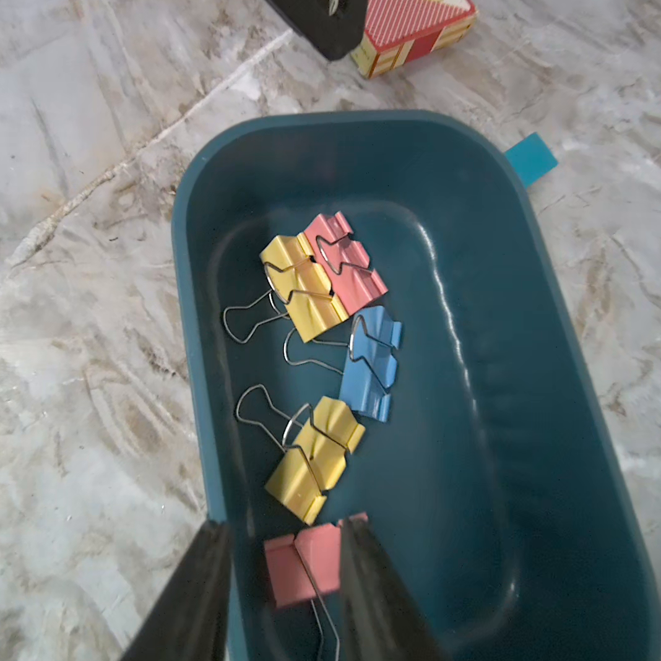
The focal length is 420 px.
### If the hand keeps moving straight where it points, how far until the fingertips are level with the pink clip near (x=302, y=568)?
Roughly 5.3 centimetres.

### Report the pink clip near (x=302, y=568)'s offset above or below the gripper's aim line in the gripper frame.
9.1 centimetres down.

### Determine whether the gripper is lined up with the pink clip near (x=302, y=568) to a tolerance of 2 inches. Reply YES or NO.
NO.

